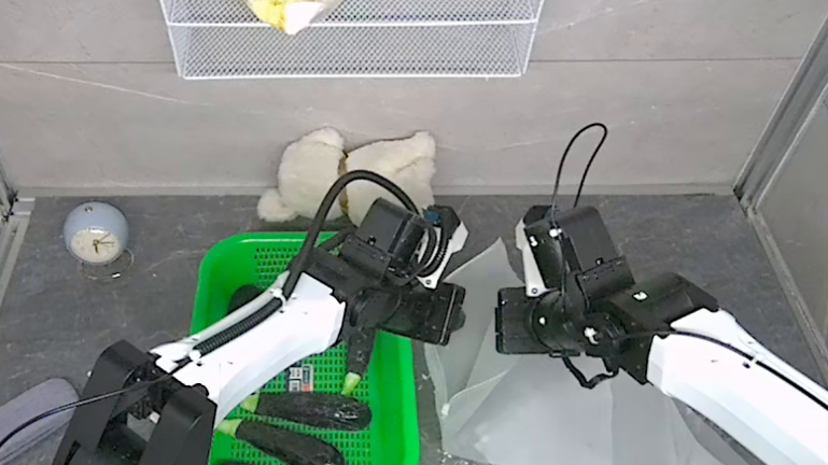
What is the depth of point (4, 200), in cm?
124.8
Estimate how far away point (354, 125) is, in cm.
117.7
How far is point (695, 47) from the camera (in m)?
1.07
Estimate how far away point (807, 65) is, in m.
1.08
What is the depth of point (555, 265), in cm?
67.8
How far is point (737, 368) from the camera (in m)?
0.54
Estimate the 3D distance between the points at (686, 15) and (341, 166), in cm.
50.2
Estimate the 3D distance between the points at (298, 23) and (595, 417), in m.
0.59
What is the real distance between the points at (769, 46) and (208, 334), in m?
0.91
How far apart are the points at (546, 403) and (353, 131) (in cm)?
48.6
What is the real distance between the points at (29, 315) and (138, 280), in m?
0.15
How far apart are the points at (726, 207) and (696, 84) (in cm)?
23.5
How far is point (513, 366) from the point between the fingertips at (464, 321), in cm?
9.8
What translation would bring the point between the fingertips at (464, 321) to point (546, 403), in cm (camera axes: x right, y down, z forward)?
11.0, 10.6, 5.5
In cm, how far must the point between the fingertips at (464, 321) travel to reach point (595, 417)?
21.6
